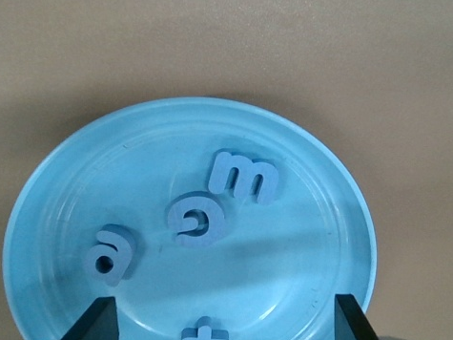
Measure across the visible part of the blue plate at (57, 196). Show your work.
Real span ≈ 19.1 cm
Edges: (4, 246), (376, 246)
Apparent span = 376 − 4 = 372 px
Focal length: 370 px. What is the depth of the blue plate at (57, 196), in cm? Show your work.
Distance from the camera = focal length × real span / apparent span = 370 × 19.1 / 372 = 19.0 cm
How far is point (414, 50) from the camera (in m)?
0.198
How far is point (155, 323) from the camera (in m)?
0.225
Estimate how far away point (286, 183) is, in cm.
20.7
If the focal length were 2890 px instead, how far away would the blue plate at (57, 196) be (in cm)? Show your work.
Distance from the camera = focal length × real span / apparent span = 2890 × 19.1 / 372 = 148.4 cm
